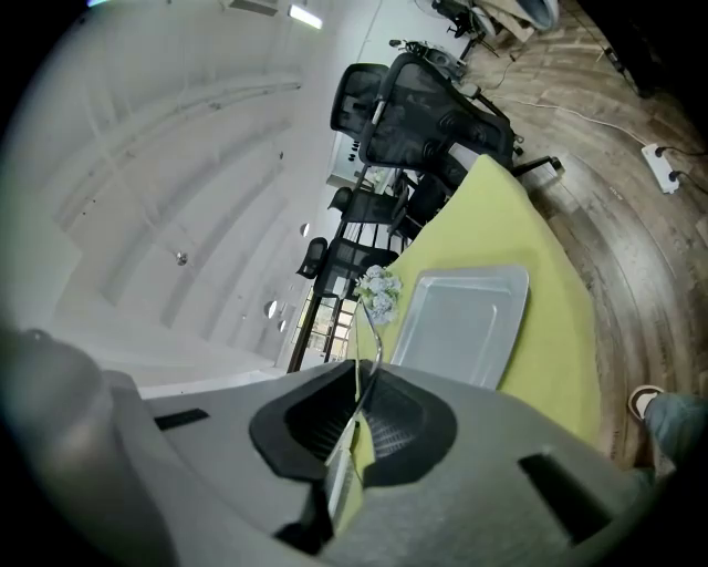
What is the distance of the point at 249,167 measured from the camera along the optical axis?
302.0 cm

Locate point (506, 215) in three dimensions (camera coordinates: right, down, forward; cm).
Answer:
(19.6, -8.5, 16.7)

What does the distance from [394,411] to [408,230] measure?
1.258m

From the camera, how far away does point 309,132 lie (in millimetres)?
4105

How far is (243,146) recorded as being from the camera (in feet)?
8.303

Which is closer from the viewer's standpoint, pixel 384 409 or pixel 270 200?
pixel 384 409

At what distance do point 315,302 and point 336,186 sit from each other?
570.0 centimetres

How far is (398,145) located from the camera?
2.068ft

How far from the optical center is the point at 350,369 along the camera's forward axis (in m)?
0.095

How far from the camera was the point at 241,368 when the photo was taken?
3.100 meters

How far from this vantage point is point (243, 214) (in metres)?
3.535

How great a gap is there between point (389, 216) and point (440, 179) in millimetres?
608

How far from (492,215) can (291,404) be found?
0.296m

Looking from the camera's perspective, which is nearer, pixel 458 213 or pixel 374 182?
pixel 458 213

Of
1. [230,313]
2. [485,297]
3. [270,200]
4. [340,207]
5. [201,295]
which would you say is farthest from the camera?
[270,200]

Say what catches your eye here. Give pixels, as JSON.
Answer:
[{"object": "wire", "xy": [377, 338]}]

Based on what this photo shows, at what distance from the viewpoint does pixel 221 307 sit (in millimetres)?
3542

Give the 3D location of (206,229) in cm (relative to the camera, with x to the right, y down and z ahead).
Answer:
(-292.9, -98.3, 255.9)
